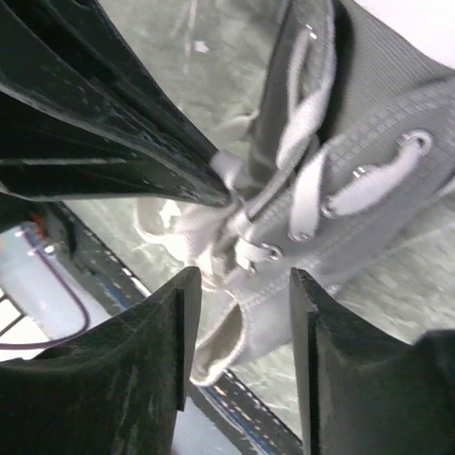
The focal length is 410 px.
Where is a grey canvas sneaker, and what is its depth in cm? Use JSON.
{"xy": [413, 87], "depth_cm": 10.7}
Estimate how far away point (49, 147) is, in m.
0.131
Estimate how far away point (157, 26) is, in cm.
22.4
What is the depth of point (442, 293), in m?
0.186
